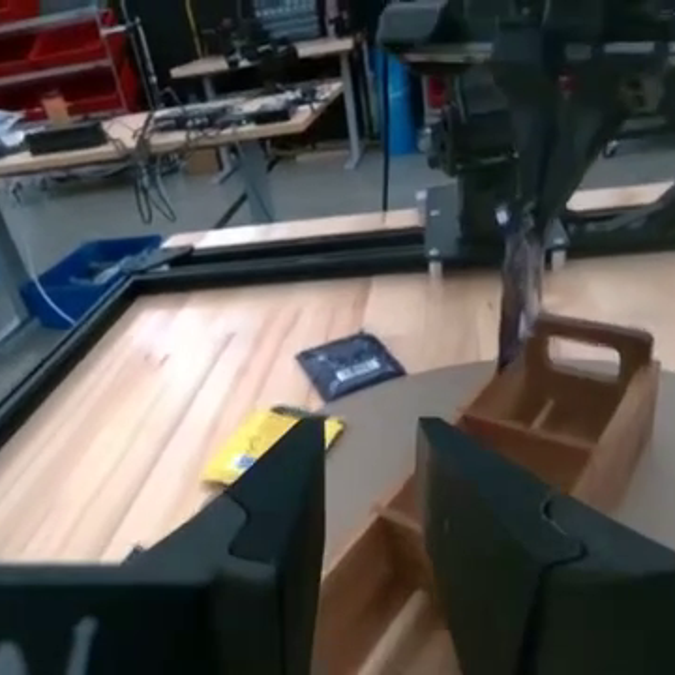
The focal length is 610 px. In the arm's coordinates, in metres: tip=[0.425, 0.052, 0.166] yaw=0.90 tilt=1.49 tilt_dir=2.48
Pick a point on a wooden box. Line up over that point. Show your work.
Wooden box: pixel (561, 415)
Where the gripper would land: below the picture
Error right in the picture ≈ 0.110 m
Error up in the picture ≈ 0.211 m
Picture right, in the arm's axes = (cos(yaw), sin(yaw)) = (cos(0.90), sin(0.90)) = (0.622, 0.783)
Picture up, in the arm's axes = (-sin(yaw), cos(yaw)) = (-0.783, 0.622)
Move = error right × picture right + error up × picture up = 0.110 × (0.622, 0.783) + 0.211 × (-0.783, 0.622) = (-0.097, 0.217) m
New position = tip + move = (0.425, 0.052) + (-0.097, 0.217) = (0.328, 0.269) m
Distance to move = √((-0.097)² + 0.217²) = 0.238 m
Already lined up (within 0.02 m)? 0.238 ≥ 0.02, so no
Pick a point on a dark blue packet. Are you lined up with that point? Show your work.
Dark blue packet: pixel (347, 364)
Where the gripper would land: below the picture
Error right in the picture ≈ -0.011 m
Error up in the picture ≈ 0.309 m
Picture right, in the arm's axes = (cos(yaw), sin(yaw)) = (cos(0.90), sin(0.90)) = (0.622, 0.783)
Picture up, in the arm's axes = (-sin(yaw), cos(yaw)) = (-0.783, 0.622)
Move = error right × picture right + error up × picture up = -0.011 × (0.622, 0.783) + 0.309 × (-0.783, 0.622) = (-0.249, 0.184) m
New position = tip + move = (0.425, 0.052) + (-0.249, 0.184) = (0.176, 0.236) m
Distance to move = √((-0.249)² + 0.184²) = 0.310 m
Lined up (within 0.02 m)? 0.310 ≥ 0.02, so no
